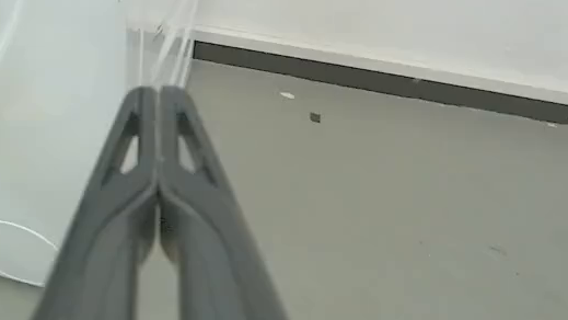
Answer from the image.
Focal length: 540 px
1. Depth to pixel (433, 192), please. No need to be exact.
863 mm
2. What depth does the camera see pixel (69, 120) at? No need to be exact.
399 mm
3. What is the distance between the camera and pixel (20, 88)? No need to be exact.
378 mm
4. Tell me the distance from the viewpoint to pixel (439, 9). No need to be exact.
884 mm
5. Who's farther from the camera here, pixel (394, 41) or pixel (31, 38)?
pixel (394, 41)
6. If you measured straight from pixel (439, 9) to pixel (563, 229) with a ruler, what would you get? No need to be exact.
350 mm
